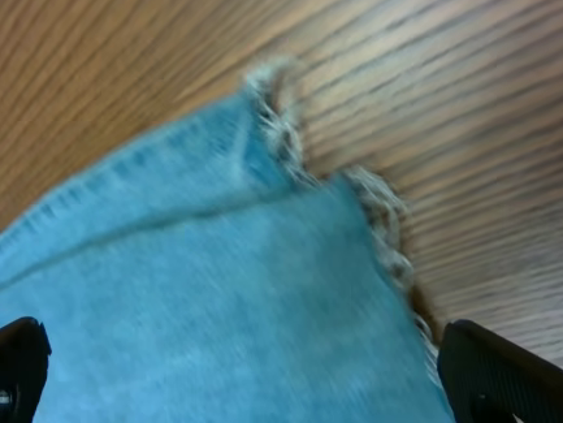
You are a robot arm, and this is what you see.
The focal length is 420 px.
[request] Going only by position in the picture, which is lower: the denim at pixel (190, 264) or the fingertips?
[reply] The fingertips
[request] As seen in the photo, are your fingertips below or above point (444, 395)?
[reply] Above
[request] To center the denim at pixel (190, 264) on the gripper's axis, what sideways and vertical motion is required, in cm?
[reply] 2.9 centimeters left, 6.0 centimeters down
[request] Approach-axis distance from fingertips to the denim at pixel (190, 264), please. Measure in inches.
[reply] About 4.5 inches
